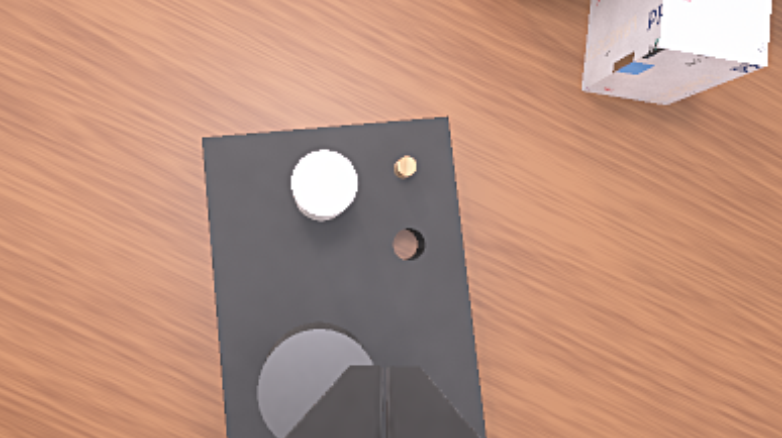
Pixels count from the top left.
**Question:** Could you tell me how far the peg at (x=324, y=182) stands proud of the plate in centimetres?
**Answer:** 5.1

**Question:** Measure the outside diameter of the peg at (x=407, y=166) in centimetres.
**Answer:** 0.8

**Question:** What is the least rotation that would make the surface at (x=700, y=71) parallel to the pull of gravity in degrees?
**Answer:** 0

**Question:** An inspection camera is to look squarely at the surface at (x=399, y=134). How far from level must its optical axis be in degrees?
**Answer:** 90

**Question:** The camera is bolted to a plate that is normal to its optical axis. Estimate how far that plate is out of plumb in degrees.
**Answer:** 82

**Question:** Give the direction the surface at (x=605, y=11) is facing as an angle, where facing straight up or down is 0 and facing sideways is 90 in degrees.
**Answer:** 90

